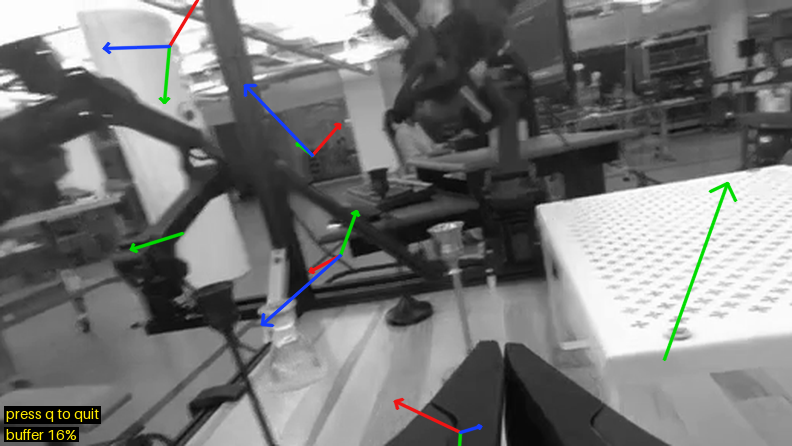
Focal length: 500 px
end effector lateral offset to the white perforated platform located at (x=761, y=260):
right: 14.6 cm
